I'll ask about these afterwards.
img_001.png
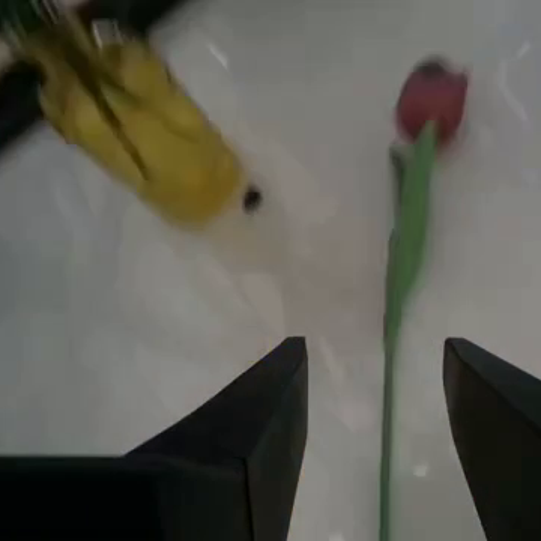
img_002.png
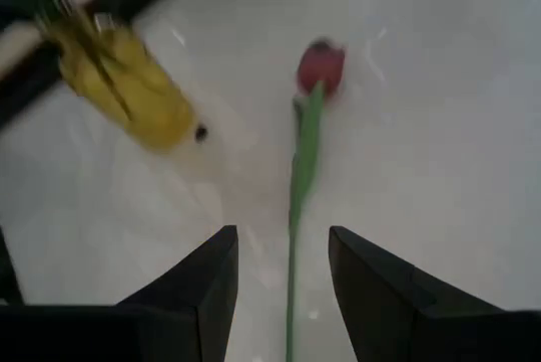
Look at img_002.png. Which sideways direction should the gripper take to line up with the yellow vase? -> Left.
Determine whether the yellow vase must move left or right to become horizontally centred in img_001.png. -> Right.
